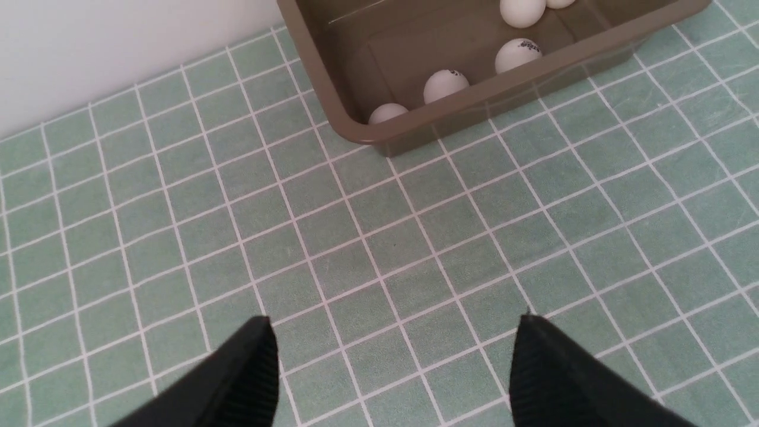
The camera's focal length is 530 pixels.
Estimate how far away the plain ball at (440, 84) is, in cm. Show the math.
Physical size ≈ 3.6 cm
Edges: (423, 91), (463, 75)
Size in the image = √((463 − 423)² + (91 − 75)²) = 43 px
Depth = focal length × physical size / size in the image = 530 × 3.6 / 43 = 44.4 cm
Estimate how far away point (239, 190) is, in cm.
47.0
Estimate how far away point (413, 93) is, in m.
0.485
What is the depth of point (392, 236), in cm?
43.7
